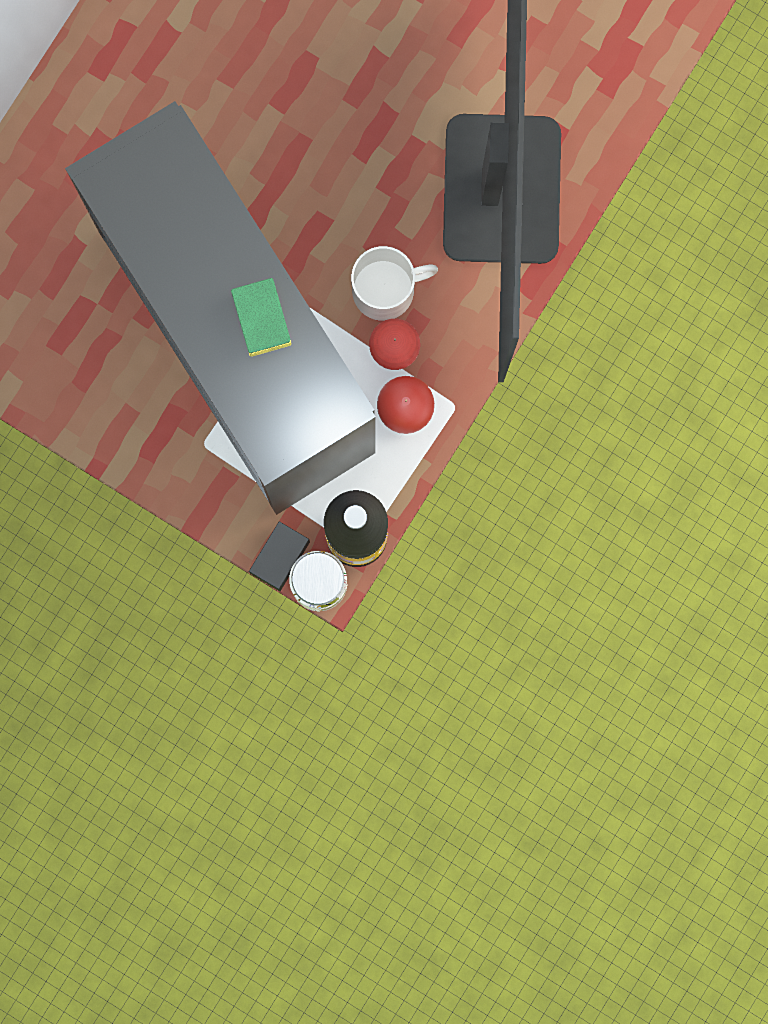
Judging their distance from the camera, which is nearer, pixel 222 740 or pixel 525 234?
pixel 525 234

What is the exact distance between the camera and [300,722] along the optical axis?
4523 millimetres

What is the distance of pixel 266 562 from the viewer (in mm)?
3577

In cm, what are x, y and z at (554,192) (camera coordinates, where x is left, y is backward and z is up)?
(-25.1, -367.6, 47.0)

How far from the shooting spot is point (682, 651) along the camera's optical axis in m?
4.538

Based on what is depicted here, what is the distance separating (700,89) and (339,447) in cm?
161.7

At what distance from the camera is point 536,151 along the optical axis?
368.2 cm

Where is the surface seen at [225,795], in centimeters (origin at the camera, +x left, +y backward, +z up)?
(28.6, -450.9, -51.1)

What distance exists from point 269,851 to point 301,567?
111.4 cm

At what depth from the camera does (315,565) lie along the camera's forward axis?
352.7 cm

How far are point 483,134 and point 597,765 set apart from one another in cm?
133.4

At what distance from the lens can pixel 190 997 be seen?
4474 millimetres

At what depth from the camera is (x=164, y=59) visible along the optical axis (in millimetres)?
3704

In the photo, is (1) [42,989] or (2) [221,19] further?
(1) [42,989]

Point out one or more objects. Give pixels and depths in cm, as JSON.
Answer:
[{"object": "sponge", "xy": [261, 317], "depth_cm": 323.1}, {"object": "mug", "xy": [386, 282], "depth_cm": 366.9}]

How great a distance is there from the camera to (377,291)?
366.7 centimetres

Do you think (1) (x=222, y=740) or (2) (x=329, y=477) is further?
(1) (x=222, y=740)

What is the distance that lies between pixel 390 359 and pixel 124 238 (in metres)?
0.499
